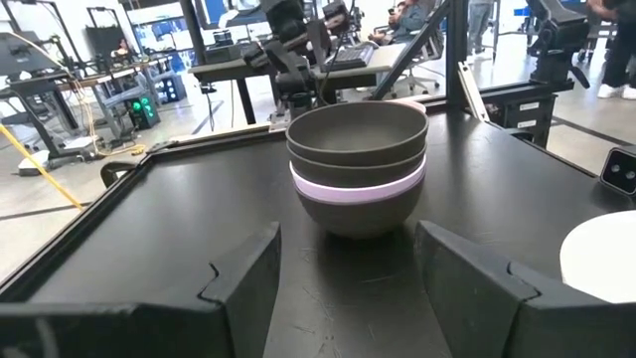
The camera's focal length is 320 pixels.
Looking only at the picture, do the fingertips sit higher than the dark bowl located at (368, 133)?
No.
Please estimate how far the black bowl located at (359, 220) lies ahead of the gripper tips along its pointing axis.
19.0 cm or so.
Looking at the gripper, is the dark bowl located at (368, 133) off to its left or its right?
Right, no doubt.
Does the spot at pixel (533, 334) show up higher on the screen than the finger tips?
No.
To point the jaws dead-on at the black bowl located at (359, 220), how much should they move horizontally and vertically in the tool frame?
You'd move 2.7 cm to the right and 8.9 cm down.
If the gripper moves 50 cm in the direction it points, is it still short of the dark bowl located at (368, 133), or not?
no
